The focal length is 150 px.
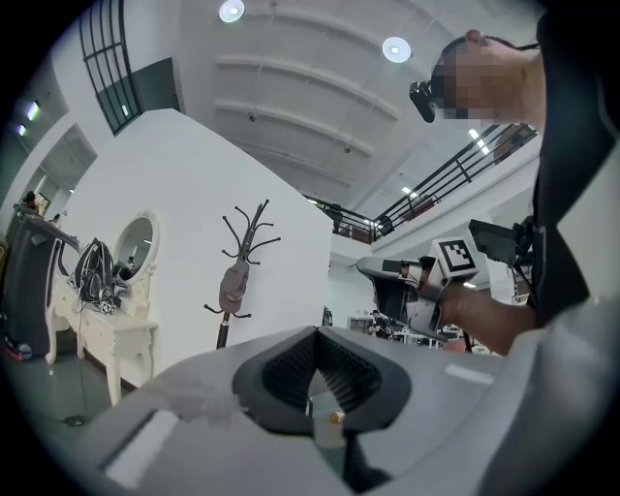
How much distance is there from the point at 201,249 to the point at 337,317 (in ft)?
12.171

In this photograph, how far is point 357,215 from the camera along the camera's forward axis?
370.2 cm

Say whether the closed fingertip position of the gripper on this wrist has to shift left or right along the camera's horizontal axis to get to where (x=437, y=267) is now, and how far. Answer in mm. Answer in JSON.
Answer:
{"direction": "right", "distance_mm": 179}

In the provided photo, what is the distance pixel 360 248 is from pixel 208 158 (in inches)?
129.53

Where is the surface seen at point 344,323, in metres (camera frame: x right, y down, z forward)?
(0.900, 2.050, 3.817)

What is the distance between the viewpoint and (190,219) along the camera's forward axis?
1058 millimetres

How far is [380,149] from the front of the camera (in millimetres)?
3986

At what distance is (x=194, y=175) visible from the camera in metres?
1.190

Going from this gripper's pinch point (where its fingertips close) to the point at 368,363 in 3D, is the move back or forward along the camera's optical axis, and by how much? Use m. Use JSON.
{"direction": "back", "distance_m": 0.054}

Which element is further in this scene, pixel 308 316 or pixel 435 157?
pixel 435 157

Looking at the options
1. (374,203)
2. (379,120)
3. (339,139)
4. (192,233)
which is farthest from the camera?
(374,203)

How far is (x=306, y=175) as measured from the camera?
5.398m

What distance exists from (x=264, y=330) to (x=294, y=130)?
5408 mm

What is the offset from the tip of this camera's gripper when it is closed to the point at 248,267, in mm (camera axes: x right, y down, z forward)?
(-350, 41, 636)

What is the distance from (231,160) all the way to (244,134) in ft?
14.453

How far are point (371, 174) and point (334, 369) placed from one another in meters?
5.472

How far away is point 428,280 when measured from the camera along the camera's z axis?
0.588 ft

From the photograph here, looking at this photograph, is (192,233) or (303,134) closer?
(192,233)

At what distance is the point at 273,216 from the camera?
1.314 metres

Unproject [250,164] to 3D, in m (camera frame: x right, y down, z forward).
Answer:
(-0.706, -0.986, 1.458)

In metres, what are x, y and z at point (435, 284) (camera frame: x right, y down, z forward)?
(0.178, 0.049, 0.172)

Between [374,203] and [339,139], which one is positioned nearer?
[339,139]

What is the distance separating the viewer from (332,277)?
412.4cm

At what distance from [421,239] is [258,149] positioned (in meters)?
5.825

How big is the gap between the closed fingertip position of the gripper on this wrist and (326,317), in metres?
3.397

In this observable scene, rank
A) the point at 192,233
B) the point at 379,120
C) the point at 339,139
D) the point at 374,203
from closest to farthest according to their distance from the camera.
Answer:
the point at 192,233
the point at 379,120
the point at 339,139
the point at 374,203

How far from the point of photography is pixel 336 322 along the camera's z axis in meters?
3.749
